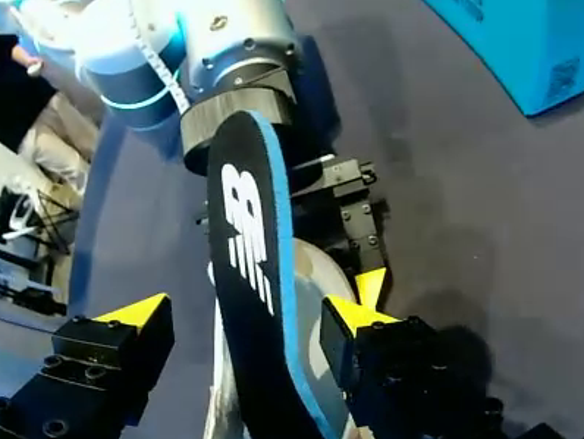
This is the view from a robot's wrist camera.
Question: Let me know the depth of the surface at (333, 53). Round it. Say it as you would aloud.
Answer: Thirty-four centimetres

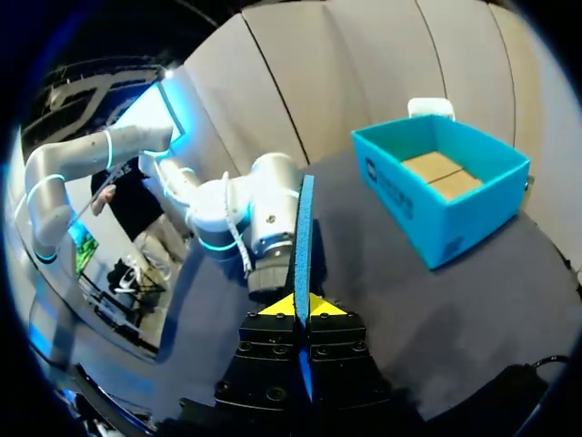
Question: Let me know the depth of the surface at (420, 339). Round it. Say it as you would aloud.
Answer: Twenty centimetres

